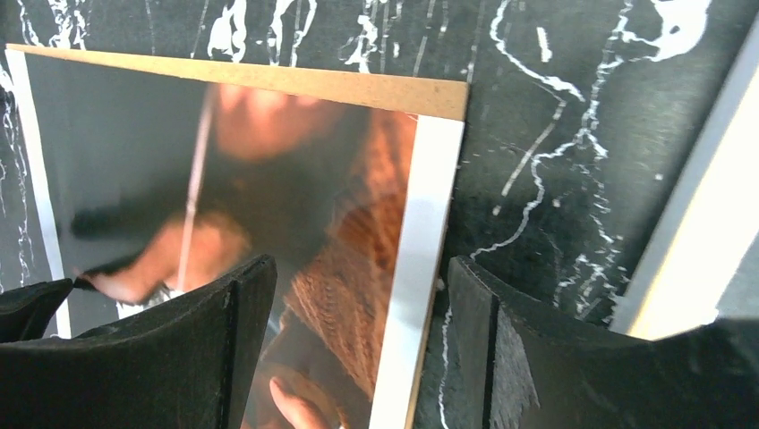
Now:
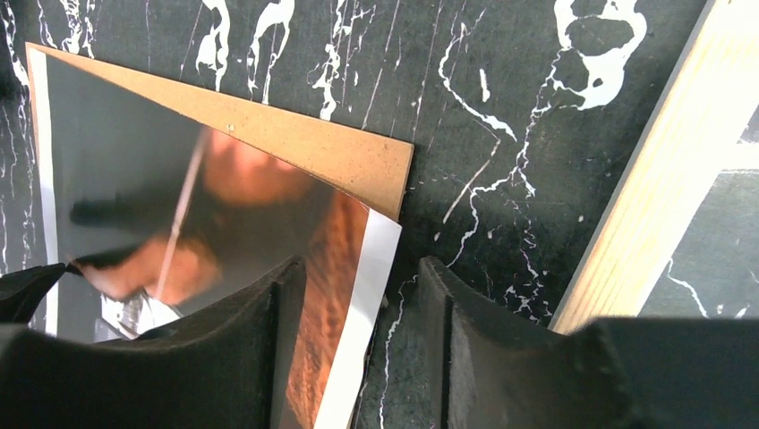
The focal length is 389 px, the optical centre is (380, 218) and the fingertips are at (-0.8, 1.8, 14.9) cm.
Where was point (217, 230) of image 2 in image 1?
[238, 195]
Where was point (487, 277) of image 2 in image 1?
[555, 248]
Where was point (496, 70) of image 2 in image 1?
[557, 26]
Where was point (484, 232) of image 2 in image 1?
[550, 201]
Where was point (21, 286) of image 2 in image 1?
[26, 301]
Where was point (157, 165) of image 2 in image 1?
[163, 145]
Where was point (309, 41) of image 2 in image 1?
[339, 14]
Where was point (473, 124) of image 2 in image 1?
[533, 87]
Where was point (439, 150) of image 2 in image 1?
[494, 119]
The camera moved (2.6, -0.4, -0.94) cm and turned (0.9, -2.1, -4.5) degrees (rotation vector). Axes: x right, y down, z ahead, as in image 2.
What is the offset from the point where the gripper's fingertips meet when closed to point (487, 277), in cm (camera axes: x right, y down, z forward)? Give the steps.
In image 1: (555, 248)
Lens distortion: small
Corrected for the turn = (555, 248) rotated by (-0.9, 2.1, 4.5) degrees = (570, 269)
Parallax in x = 570 - 487 = 83 px
Pixels from centre = 570 - 380 = 190 px
Depth = (focal length * move right - pixels from centre * move ahead) / parallax = (389 * 2.6 - 190 * (-0.94)) / 83 = (1011.4 - (-178.6)) / 83 = 1190 / 83 = 14.3 cm
Right of the camera = (x - centre x) * depth / focal length = (487 - 380) * 14.3 / 389 = 3.9 cm
Down from the camera = (y - centre y) * depth / focal length = (277 - 218) * 14.3 / 389 = 2.2 cm
Offset = (right, down, depth) - fingertips = (3.9, 2.2, 14.3) - (-0.8, 1.8, 14.9) = (4.7, 0.4, -0.6) cm
If I closed now, would that point be between the fingertips? maybe
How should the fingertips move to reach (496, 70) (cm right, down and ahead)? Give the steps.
In image 1: (557, 26)
Lens distortion: small
Corrected for the turn = (557, 26) rotated by (-0.9, 2.1, 4.5) degrees = (588, 45)
Parallax in x = 588 - 496 = 92 px
Pixels from centre = 588 - 380 = 208 px
Depth = (focal length * move right - pixels from centre * move ahead) / parallax = (389 * 2.6 - 208 * (-0.94)) / 92 = (1011.4 - (-195.52)) / 92 = 1206.92 / 92 = 13.1 cm
Right of the camera = (x - centre x) * depth / focal length = (496 - 380) * 13.1 / 389 = 3.9 cm
Down from the camera = (y - centre y) * depth / focal length = (70 - 218) * 13.1 / 389 = -5.0 cm
Offset = (right, down, depth) - fingertips = (3.9, -5.0, 13.1) - (-0.8, 1.8, 14.9) = (4.7, -6.8, -1.8) cm
If I closed now, would that point be between the fingertips? no
